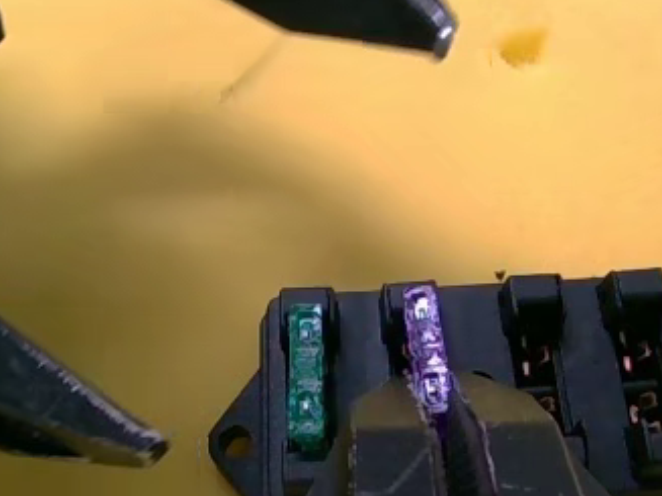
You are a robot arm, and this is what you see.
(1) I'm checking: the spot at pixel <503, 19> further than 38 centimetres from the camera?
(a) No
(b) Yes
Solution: (a)
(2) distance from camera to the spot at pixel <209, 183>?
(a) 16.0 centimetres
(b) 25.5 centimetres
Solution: (a)
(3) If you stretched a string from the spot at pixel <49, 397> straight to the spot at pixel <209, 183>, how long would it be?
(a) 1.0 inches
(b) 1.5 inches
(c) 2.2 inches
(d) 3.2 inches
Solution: (d)
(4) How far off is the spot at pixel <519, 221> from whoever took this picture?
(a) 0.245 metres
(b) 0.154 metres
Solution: (b)
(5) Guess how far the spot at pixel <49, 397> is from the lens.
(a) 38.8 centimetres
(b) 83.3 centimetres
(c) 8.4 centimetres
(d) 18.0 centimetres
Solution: (c)
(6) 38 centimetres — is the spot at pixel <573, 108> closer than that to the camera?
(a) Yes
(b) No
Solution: (a)
